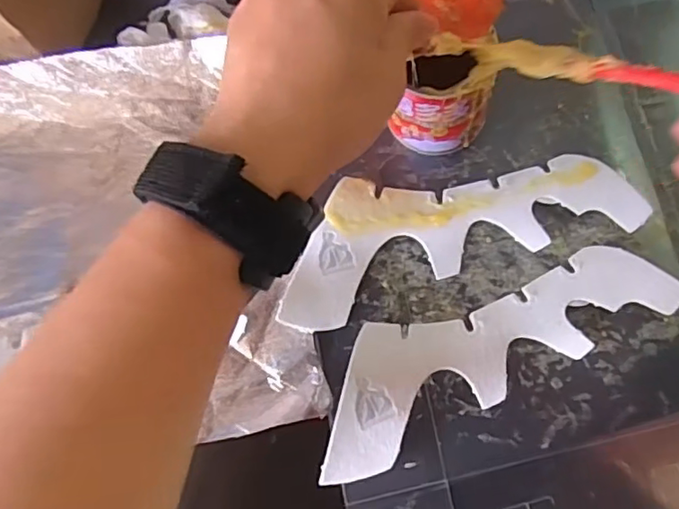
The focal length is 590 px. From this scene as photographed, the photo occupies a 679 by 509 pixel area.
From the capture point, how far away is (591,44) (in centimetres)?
37.0

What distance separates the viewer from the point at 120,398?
0.625ft

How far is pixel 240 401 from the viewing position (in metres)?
0.34

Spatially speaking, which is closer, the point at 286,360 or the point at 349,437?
the point at 349,437

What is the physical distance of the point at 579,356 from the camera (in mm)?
317

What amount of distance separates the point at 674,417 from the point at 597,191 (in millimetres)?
138

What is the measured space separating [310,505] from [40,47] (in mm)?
310

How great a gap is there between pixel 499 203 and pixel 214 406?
0.661 feet

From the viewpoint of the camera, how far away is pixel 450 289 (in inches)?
13.45

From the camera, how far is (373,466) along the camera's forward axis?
1.018 feet

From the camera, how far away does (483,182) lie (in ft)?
1.16

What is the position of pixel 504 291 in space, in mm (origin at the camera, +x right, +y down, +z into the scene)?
(98, 22, 336)

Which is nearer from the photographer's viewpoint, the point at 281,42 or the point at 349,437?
the point at 281,42

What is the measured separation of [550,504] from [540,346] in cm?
8.5

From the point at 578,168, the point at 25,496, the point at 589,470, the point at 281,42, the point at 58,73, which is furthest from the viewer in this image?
the point at 58,73

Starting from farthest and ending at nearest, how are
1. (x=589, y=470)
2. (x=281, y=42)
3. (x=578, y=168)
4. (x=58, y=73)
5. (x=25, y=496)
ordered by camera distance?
1. (x=58, y=73)
2. (x=578, y=168)
3. (x=589, y=470)
4. (x=281, y=42)
5. (x=25, y=496)

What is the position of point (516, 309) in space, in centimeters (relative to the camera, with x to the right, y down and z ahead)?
(10.3, 3.2, 32.8)

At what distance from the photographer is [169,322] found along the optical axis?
7.72 inches

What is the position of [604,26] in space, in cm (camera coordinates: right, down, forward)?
(17.8, -15.4, 37.3)

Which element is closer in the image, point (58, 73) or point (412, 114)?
point (412, 114)

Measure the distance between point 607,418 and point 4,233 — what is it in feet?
1.22

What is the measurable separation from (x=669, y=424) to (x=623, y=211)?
0.13 meters

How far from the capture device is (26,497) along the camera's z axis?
7.12 inches
